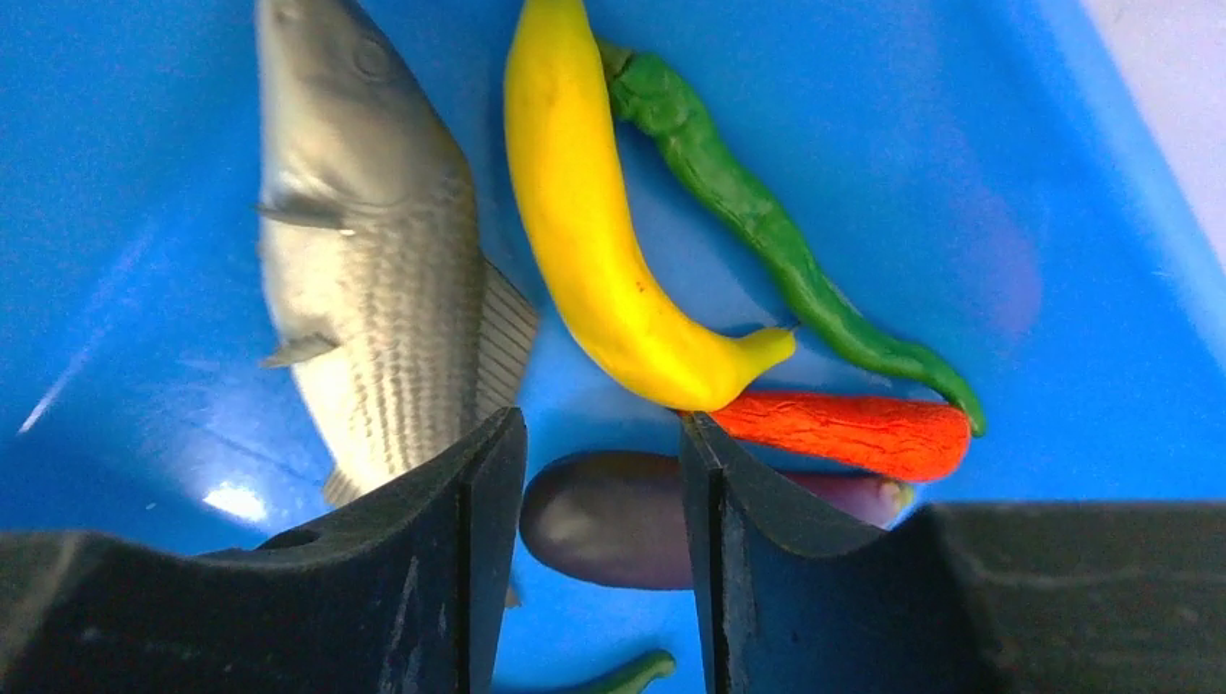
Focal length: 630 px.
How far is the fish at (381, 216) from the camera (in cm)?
16.4
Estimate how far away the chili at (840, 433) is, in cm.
27.6
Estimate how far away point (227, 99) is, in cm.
16.9
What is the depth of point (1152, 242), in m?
0.282
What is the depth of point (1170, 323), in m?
0.289
